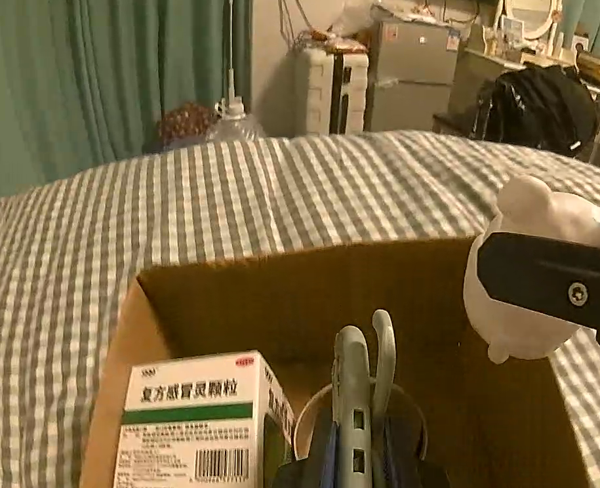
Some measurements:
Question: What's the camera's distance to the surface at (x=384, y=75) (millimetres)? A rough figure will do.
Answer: 1719 mm

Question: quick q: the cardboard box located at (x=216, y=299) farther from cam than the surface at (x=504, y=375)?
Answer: yes

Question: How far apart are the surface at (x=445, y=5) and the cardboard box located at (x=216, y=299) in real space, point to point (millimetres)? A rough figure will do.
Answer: 2280 mm

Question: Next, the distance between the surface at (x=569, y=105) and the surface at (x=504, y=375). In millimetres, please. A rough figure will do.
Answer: 1251 mm

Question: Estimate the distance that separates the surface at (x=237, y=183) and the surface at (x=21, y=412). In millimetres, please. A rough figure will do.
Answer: 343 mm

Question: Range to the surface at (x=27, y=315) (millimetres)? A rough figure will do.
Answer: 347 mm

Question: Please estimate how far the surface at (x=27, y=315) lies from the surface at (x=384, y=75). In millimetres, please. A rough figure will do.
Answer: 1736 mm

